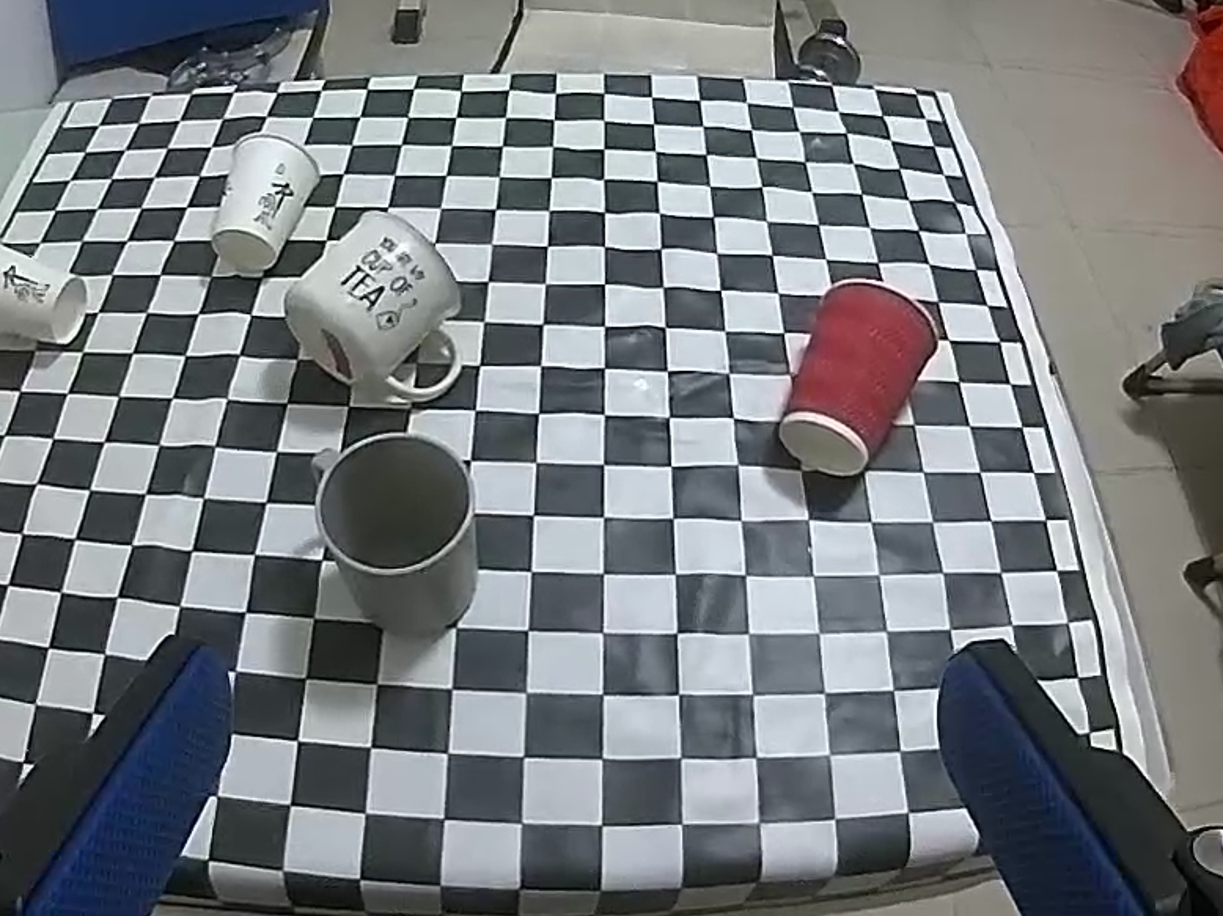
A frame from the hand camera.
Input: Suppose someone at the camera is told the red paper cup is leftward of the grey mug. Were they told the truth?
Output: No
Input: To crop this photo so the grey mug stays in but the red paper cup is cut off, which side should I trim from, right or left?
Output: Right
